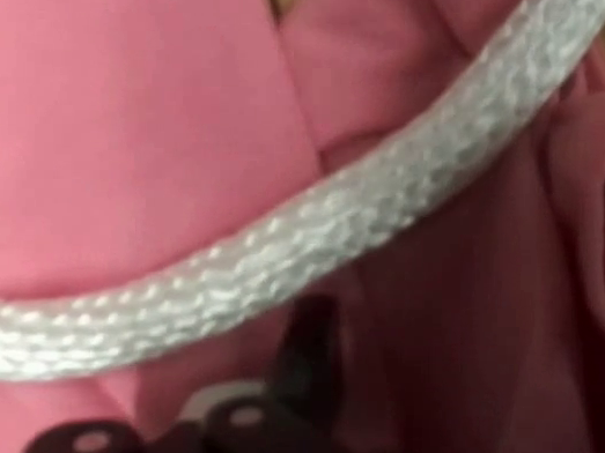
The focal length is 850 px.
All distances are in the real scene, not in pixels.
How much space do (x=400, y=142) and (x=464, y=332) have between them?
36mm

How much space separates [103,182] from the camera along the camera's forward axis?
0.154 m

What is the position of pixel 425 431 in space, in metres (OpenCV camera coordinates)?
(0.022, 0.037, 0.152)

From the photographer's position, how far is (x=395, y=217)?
14.1cm

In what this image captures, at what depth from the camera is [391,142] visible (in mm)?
142

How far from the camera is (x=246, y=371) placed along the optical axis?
6.17 inches

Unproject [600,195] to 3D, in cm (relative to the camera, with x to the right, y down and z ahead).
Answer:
(5.1, -0.5, 14.0)

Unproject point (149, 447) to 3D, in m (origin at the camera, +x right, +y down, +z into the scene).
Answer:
(-0.020, 0.029, 0.117)

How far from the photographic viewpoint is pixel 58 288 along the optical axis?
0.157 meters

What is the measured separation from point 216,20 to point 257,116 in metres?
0.018

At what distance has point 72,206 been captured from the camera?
0.155 m

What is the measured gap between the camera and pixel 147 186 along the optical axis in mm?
154

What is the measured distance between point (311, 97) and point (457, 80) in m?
0.026

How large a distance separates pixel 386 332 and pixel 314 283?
0.052 ft

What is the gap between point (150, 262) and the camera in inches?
6.10

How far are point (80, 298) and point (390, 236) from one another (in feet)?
0.180

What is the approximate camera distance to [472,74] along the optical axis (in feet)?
0.451

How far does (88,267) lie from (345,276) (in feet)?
0.148
